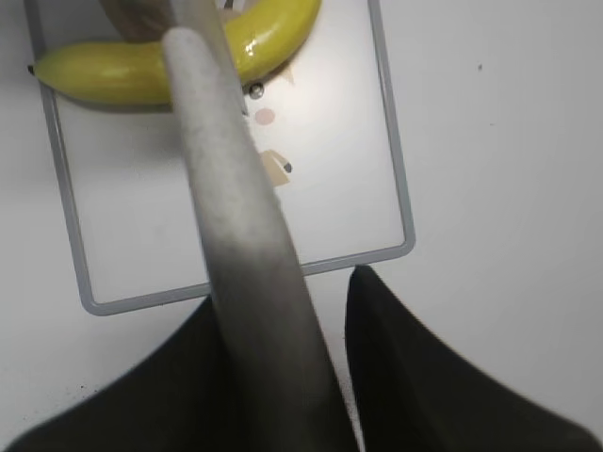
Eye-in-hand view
(1) depth from camera for point x=357, y=377
Answer in inches. Just the number.
Solution: 4.2
(2) If I drew a straight line from point x=40, y=41 to point x=186, y=393, how long would it be (inches)? Just the number.
Solution: 11.6
(3) Distance of point x=503, y=238 relative to point x=357, y=377 (inches)? Just the number.
Solution: 9.7
